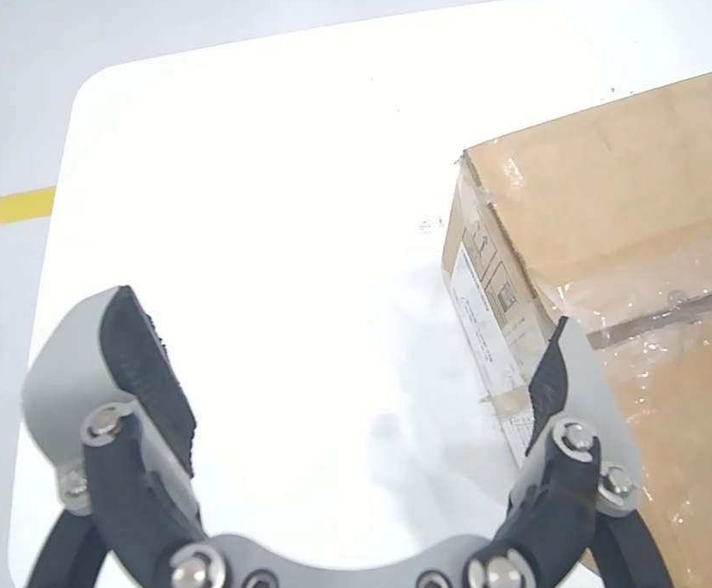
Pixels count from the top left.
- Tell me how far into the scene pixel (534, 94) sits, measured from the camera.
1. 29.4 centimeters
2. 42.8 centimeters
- 2. 42.8 centimeters
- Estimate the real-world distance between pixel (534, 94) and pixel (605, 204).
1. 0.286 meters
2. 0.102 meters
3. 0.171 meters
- 1. 0.286 meters
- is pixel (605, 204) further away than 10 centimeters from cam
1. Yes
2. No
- 1. Yes
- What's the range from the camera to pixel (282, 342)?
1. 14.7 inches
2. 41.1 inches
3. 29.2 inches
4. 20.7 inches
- 1. 14.7 inches
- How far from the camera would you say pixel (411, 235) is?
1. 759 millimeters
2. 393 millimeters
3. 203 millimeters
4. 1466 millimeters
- 2. 393 millimeters
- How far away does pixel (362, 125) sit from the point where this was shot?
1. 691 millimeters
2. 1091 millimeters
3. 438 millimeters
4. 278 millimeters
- 3. 438 millimeters
